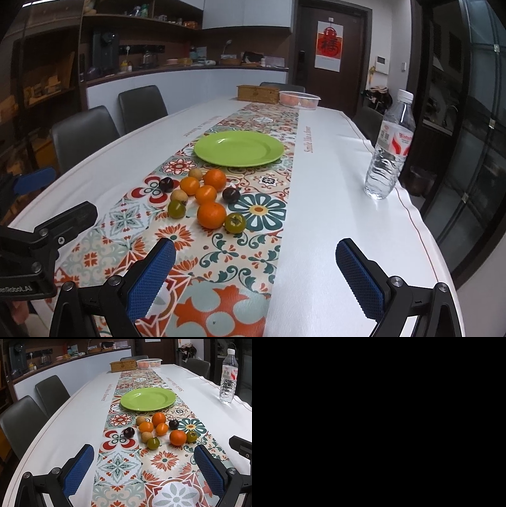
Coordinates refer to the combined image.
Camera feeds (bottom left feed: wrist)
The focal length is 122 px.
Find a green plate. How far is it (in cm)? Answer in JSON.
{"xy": [147, 399], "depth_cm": 49.8}
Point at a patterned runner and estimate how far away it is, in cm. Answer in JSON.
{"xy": [121, 466], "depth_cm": 23.2}
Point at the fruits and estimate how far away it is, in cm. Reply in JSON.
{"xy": [159, 429], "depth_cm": 29.6}
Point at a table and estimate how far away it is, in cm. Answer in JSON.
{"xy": [70, 418], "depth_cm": 42.5}
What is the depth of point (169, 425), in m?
0.319
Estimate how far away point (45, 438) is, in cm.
31.9
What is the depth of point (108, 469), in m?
0.226
